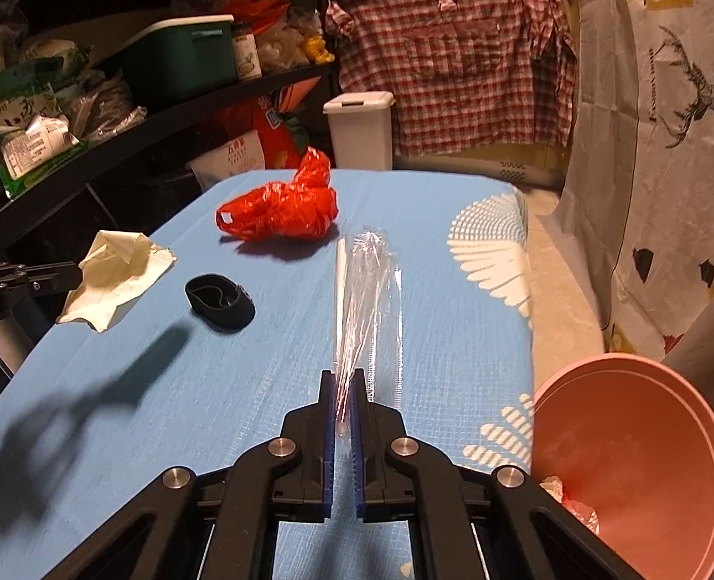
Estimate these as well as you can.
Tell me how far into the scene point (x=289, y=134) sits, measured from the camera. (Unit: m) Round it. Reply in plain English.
Estimated at 0.94 m.
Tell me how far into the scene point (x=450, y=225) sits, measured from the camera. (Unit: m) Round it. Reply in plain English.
Estimated at 0.35 m.
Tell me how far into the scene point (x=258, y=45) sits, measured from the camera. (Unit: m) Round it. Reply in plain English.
Estimated at 0.68 m.
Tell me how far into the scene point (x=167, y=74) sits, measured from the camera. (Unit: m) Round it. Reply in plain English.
Estimated at 0.44 m.
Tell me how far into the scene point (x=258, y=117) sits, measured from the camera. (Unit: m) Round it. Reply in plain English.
Estimated at 0.78 m.
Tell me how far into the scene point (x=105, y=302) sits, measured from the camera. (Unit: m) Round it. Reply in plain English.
Estimated at 0.18 m.
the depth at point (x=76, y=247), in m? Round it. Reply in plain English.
I'd say 0.44 m.
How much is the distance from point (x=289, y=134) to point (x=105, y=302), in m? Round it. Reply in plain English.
0.89 m
